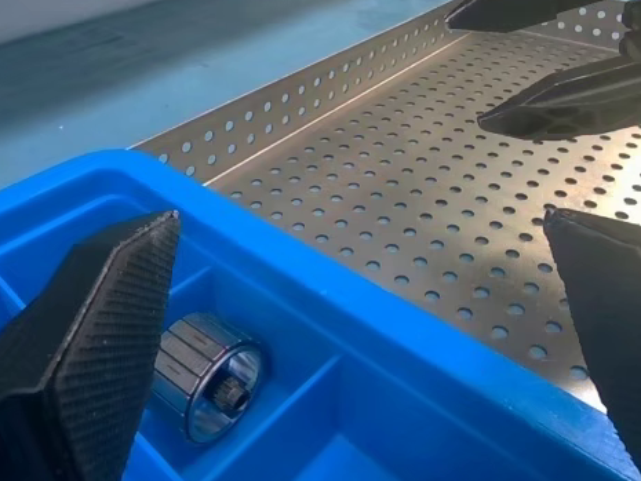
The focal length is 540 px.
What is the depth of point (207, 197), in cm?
18.8
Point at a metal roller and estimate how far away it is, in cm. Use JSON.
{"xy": [208, 363], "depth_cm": 15.9}
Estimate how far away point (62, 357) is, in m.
0.06
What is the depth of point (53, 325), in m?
0.07
